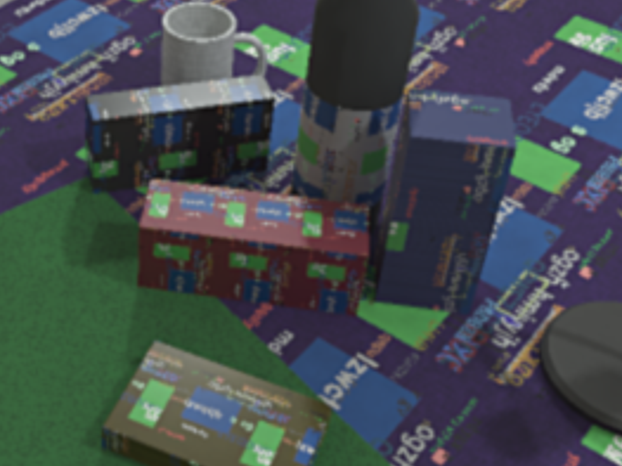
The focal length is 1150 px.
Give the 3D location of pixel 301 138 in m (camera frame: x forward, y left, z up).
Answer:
(1.065, 0.009, 0.087)

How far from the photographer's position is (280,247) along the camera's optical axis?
994mm

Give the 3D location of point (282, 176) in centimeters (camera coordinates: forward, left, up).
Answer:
(117.7, 2.9, 5.8)

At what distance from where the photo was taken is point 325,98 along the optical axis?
3.318ft

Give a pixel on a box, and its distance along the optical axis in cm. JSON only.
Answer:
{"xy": [218, 429], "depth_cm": 90.0}

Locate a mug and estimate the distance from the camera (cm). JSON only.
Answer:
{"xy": [202, 55], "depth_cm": 116.9}

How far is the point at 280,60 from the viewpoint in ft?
4.371

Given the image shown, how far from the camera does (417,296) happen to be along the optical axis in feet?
3.453

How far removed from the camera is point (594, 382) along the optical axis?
1000mm

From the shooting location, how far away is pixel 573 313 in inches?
41.59

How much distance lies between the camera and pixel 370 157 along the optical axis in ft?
3.441

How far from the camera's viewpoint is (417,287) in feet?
3.428
